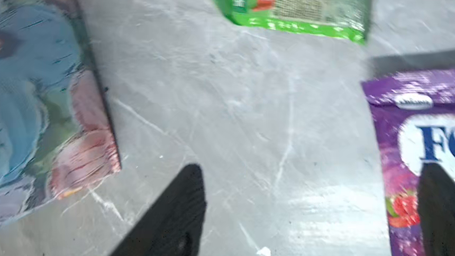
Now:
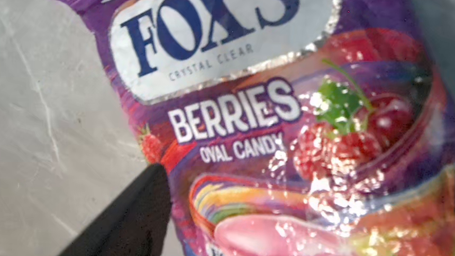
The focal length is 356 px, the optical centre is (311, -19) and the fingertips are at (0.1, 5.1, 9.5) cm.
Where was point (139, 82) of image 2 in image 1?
[420, 163]
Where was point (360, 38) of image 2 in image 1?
out of view
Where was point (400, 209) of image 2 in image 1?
out of view
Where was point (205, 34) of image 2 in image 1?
out of view
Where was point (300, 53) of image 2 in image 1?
out of view
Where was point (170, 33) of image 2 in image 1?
out of view
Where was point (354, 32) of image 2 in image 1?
out of view
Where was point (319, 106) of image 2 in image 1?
out of view
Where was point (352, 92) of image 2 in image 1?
out of view
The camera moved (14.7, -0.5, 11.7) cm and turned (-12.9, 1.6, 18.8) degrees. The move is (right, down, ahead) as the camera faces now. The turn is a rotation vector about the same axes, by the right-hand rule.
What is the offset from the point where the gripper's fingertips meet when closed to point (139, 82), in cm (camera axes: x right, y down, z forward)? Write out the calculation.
In image 1: (420, 163)
Lens distortion: small
Without the rotation = (420, 163) rotated by (12.9, -1.6, -18.8) degrees = (438, 33)
Shift in x = 438 - 139 = 299 px
Pixels from centre = 438 - 311 = 127 px
Depth = (focal length * move right - pixels from centre * move ahead) / shift = (356 * 14.7 - 127 * 11.7) / 299 = (5233.2 - 1485.9) / 299 = 3747.3 / 299 = 12.5 cm
Right of the camera ≈ -6.0 cm
Down from the camera ≈ 3.3 cm
From the fingertips = (right, down, depth) - fingertips = (-6.0, 3.3, 12.5) - (0.1, 5.1, 9.5) = (-6.1, -1.8, 3.0) cm
Between the fingers? no
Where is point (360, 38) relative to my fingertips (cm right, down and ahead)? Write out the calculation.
In image 1: out of view, so can't triangulate
Depth ≈ 9.1 cm
Right of the camera ≈ 1.3 cm
Down from the camera ≈ 1.3 cm
From the fingertips = (right, down, depth) - fingertips = (1.3, 1.3, 9.1) - (0.1, 5.1, 9.5) = (1.2, -3.8, -0.4) cm
Between the fingers? no
